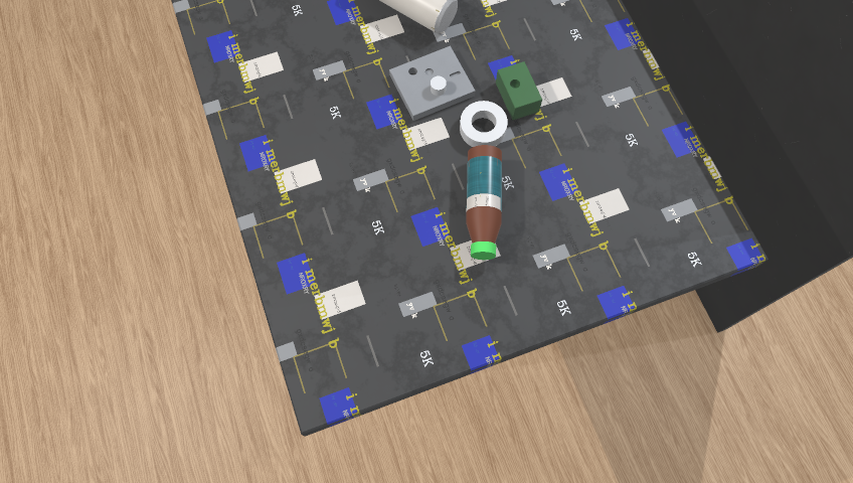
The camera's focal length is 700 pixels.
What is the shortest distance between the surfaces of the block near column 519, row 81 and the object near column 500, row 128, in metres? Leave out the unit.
0.011

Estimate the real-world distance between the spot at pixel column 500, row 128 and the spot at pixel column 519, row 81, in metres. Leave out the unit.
0.068

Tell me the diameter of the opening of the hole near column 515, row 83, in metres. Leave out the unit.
0.013

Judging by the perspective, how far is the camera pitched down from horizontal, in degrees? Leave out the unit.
70

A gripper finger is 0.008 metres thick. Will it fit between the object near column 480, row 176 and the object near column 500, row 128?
Yes.

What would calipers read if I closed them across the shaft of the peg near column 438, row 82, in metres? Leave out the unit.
0.021

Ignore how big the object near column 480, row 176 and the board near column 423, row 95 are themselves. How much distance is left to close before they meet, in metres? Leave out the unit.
0.081

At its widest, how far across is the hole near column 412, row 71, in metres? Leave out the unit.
0.012

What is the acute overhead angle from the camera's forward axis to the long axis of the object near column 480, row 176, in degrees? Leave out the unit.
3

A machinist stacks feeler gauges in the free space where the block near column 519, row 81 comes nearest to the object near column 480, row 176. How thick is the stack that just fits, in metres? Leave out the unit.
0.062

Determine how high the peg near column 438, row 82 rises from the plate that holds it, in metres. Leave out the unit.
0.014

